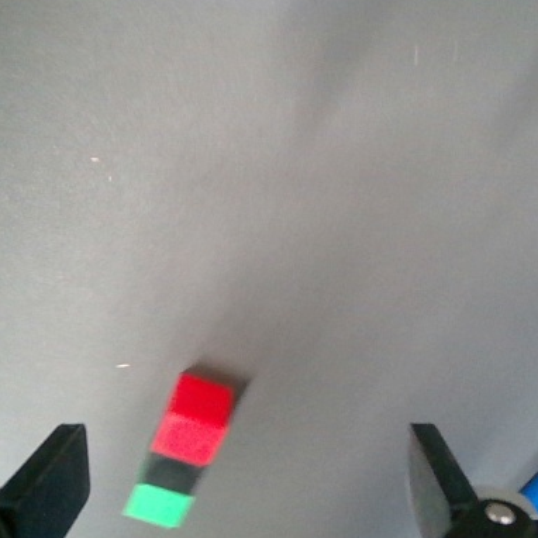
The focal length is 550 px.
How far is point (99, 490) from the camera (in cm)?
39.2
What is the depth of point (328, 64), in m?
0.246
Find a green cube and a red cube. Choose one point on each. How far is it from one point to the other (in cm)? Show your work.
Green cube: pixel (158, 506), depth: about 33.1 cm
Red cube: pixel (192, 428), depth: about 30.1 cm
Difference in the image plane: about 6.3 cm
Depth difference = 33.1 - 30.1 = 3.0 cm
Total distance = sqrt(difference in the image plane^2 + depth difference^2) = sqrt(6.3^2 + 3.0^2) = 7.0 cm
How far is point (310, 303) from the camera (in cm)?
31.4
